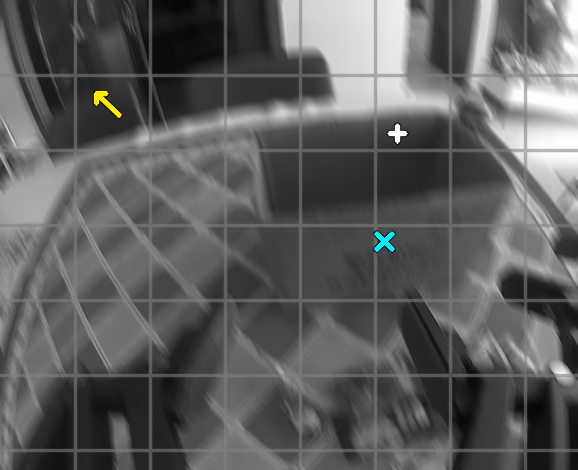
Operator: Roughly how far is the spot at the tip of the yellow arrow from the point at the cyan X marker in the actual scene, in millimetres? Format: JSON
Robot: {"answer_mm": 915}
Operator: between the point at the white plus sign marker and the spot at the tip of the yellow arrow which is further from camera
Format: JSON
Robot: {"answer": "spot at the tip of the yellow arrow"}
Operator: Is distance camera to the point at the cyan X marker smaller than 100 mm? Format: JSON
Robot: {"answer": false}
